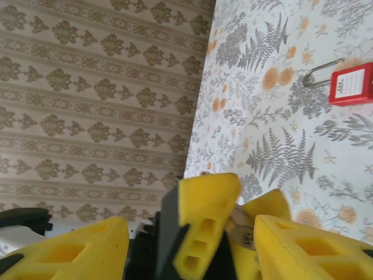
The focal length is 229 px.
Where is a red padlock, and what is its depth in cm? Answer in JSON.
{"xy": [351, 83], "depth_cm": 24.5}
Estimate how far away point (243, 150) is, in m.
0.459
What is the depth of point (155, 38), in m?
0.756
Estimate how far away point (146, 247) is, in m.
0.161
